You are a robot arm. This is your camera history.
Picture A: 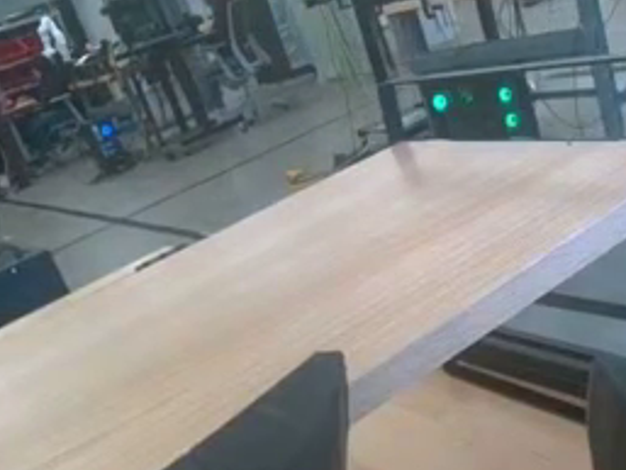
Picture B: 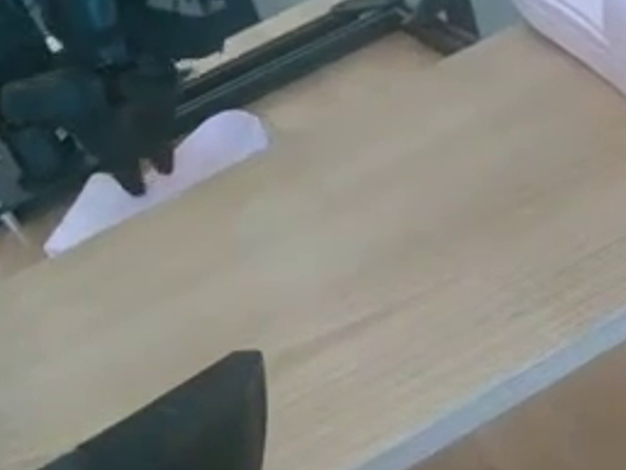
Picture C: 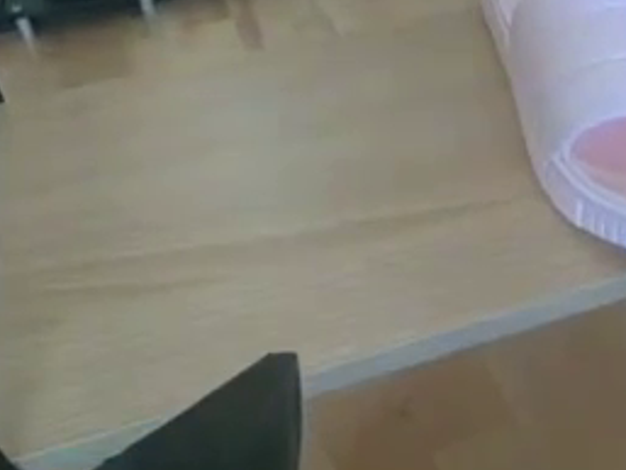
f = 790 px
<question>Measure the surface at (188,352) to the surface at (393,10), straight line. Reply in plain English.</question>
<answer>Estimated: 0.53 meters.</answer>
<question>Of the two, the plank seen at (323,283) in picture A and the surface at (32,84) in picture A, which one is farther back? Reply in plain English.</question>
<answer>It would be the surface at (32,84) in picture A.</answer>
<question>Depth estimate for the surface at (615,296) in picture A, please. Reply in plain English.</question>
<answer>Roughly 2.29 meters.</answer>
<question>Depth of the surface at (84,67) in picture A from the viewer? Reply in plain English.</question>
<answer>I'd say 5.02 meters.</answer>
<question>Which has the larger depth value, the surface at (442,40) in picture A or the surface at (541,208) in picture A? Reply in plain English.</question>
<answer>I'd go with the surface at (442,40) in picture A.</answer>
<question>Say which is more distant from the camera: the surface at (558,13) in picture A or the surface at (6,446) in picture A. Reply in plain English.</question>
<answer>That's the surface at (558,13) in picture A.</answer>
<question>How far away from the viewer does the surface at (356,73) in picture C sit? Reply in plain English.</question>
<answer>It's roughly 0.37 meters from the lens.</answer>
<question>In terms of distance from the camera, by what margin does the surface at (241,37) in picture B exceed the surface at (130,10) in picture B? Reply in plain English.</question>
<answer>It's 0.44 meters deeper.</answer>
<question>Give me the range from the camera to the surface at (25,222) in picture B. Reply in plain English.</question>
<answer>Roughly 0.76 meters.</answer>
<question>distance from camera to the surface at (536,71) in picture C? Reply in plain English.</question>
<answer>It's 0.29 meters away.</answer>
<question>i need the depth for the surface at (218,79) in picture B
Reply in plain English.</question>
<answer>It's about 0.82 meters away.</answer>
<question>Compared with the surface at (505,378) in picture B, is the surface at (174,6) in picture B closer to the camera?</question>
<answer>no</answer>
